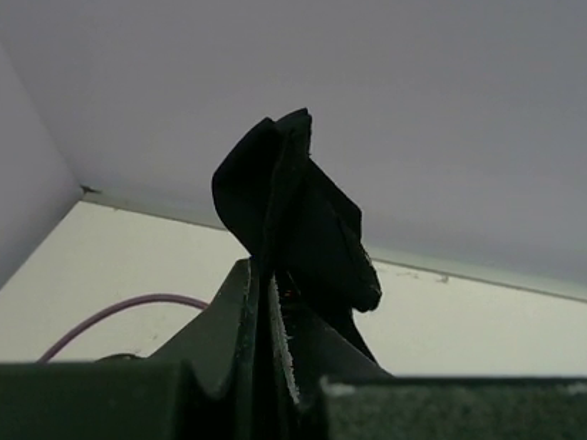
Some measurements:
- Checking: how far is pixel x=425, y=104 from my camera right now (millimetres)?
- About 629 millimetres.
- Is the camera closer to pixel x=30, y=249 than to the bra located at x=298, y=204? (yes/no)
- No.
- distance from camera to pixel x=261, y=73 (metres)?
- About 0.688 metres.
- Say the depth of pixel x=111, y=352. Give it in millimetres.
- About 761 millimetres.
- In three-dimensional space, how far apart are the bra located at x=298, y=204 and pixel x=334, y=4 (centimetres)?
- About 50.2 centimetres.
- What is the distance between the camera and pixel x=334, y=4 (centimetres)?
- About 58.1 centimetres.
